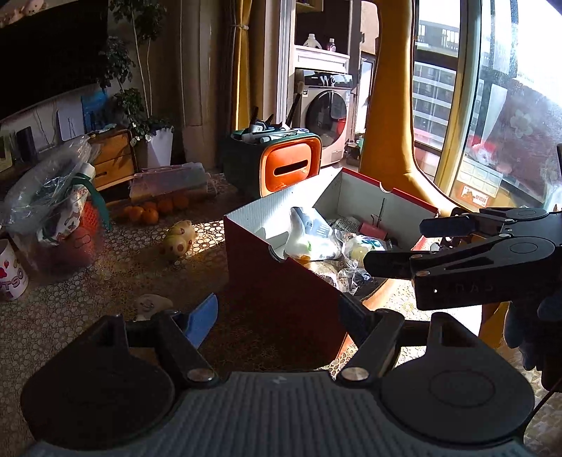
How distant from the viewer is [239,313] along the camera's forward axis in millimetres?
344

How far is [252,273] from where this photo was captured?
13.39 inches

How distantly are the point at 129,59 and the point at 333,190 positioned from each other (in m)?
1.632

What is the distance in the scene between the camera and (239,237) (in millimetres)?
327

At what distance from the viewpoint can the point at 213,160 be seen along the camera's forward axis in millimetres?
1771

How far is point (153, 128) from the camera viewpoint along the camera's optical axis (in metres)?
1.447

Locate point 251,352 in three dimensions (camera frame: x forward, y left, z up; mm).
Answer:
(294, 31, -143)

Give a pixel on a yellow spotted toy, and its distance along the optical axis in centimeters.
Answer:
(177, 239), 40.4 centimeters

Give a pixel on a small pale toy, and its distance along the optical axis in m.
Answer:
(151, 304), 0.310 m

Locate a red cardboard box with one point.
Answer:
(281, 281)

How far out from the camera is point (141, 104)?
1436mm

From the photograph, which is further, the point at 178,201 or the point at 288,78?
the point at 288,78

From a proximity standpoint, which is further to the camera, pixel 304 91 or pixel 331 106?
pixel 331 106

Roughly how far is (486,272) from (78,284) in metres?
0.522

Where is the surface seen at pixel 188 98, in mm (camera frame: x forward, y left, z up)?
(1509, 592, 897)

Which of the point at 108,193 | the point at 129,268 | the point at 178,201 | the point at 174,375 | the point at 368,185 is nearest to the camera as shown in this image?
the point at 174,375

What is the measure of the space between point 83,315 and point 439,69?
3014 mm

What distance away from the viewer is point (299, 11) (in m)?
1.796

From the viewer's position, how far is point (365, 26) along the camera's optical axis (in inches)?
69.76

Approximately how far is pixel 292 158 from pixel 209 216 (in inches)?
8.41
